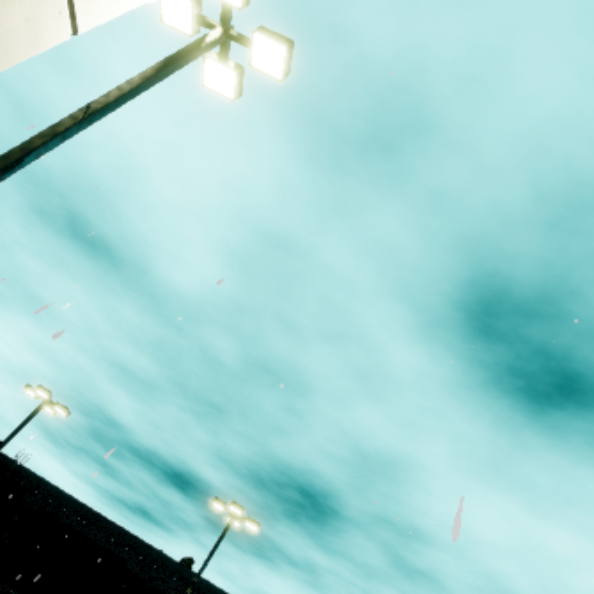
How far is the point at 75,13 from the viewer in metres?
7.44

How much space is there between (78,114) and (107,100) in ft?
1.46

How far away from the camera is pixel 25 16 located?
22.6 ft

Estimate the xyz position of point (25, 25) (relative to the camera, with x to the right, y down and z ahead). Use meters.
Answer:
(-3.15, -3.28, 6.96)

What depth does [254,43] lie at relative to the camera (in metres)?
9.03

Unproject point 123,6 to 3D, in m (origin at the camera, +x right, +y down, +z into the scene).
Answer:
(-2.40, -4.17, 8.05)

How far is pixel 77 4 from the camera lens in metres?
7.38

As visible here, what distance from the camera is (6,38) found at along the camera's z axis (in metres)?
6.85

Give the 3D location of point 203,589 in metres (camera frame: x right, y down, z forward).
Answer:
(-6.42, 21.75, 48.53)

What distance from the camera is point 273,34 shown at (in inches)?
348

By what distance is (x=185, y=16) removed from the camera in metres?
9.39

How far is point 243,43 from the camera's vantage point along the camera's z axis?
9.18 meters

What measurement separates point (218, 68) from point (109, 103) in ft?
8.99

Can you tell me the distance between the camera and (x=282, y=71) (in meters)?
9.11
